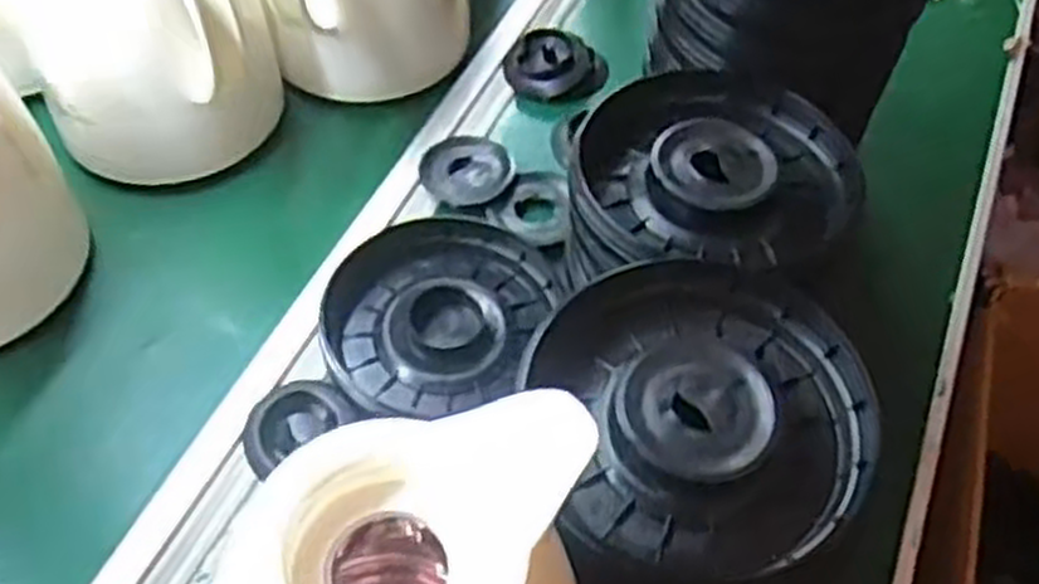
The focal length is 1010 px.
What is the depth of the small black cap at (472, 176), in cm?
66.4
